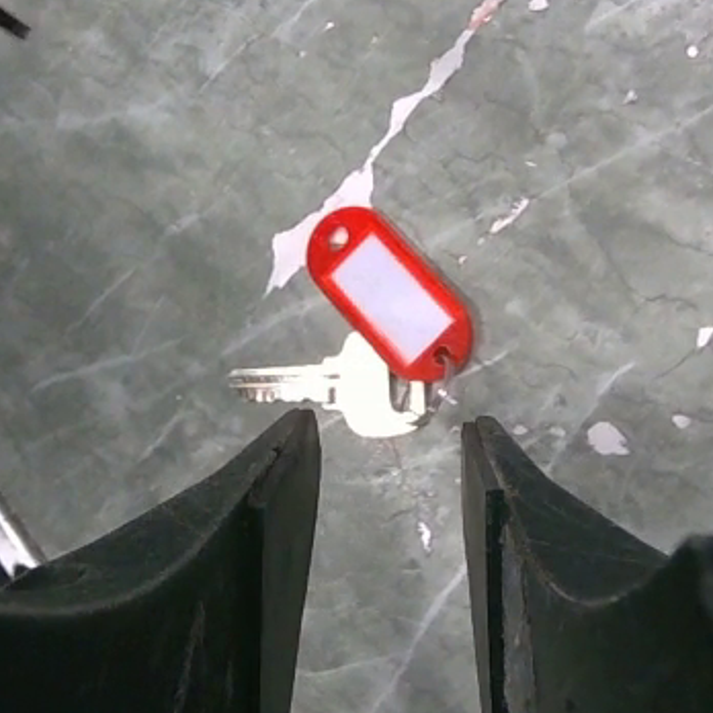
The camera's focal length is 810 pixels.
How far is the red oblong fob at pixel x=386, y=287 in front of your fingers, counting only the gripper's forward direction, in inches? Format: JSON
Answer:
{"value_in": 1.6}
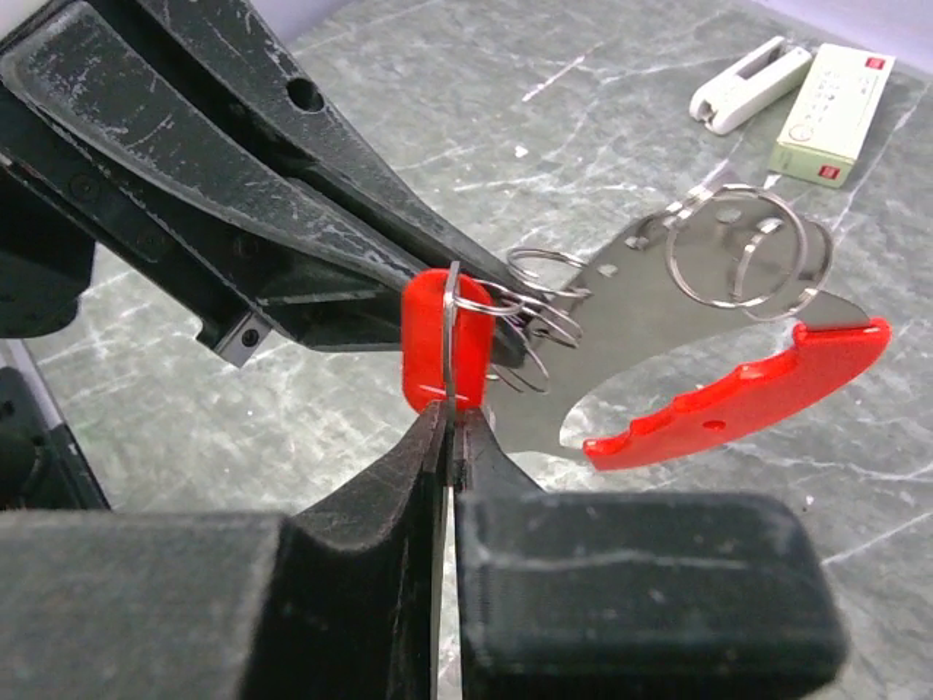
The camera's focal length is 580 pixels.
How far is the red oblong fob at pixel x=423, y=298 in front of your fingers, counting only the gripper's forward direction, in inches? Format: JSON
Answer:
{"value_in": 0.4}
